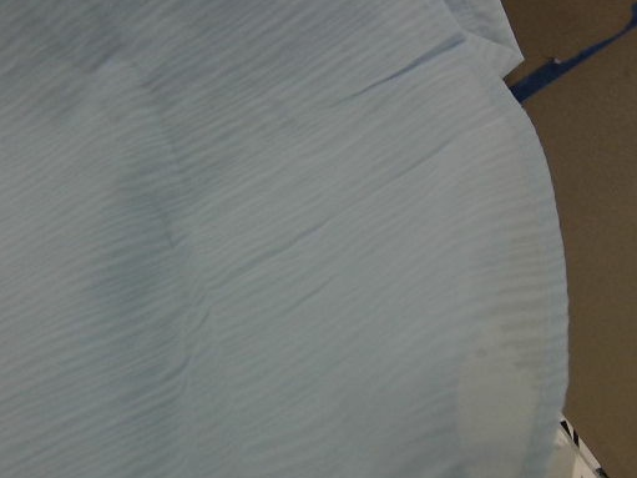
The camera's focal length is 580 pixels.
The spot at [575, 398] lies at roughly 35.2 cm from the camera.
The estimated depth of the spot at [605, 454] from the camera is 35.6 cm.
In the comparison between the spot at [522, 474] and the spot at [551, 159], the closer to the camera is the spot at [522, 474].
